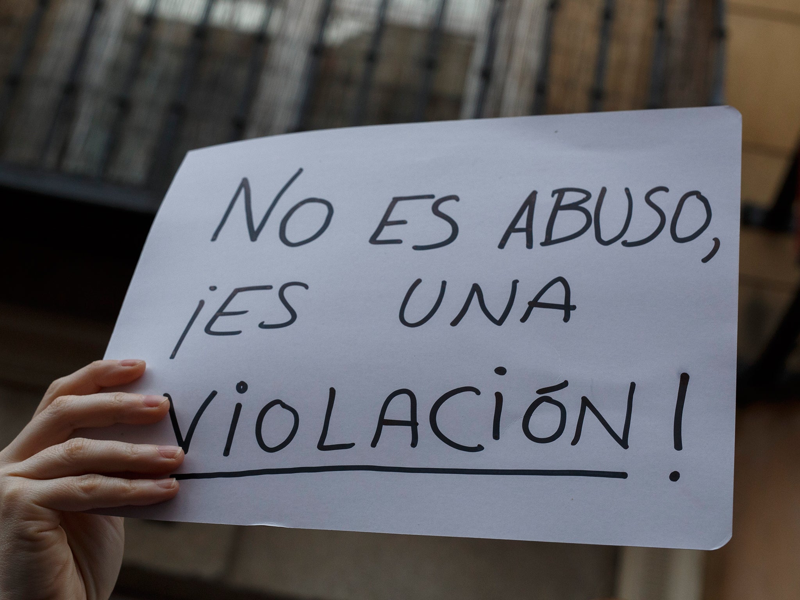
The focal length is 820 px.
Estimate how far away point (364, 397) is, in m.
0.378
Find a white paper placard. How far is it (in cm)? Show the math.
Position in the image: (452, 328)
Edge pixels: (111, 342), (735, 318)
Size in the image = √((735 − 111)² + (342 − 318)²) = 624 px
Actual size ≈ 29.3 cm
Depth = focal length × actual size ÷ size in the image = 820 × 29.3 ÷ 624 = 38.5 cm
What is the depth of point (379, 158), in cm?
43.1
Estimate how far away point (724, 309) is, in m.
0.358
